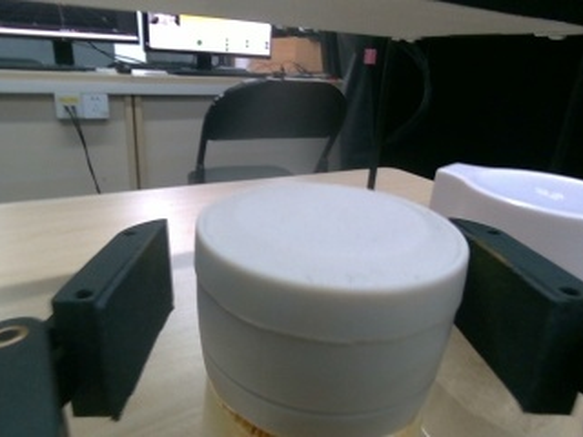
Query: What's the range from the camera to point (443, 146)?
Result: About 1518 millimeters from the camera.
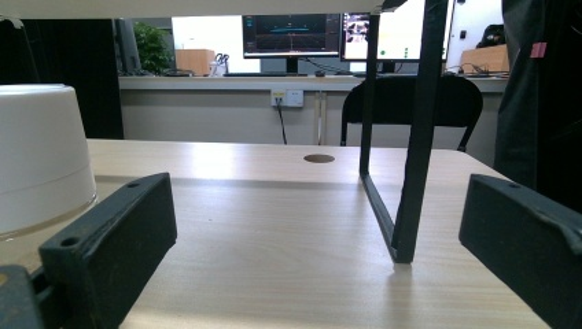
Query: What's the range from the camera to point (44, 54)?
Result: About 1288 millimeters from the camera.
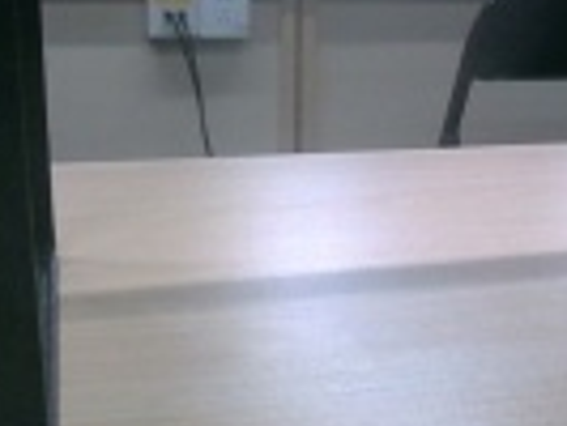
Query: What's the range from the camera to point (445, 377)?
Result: About 311 millimeters from the camera.
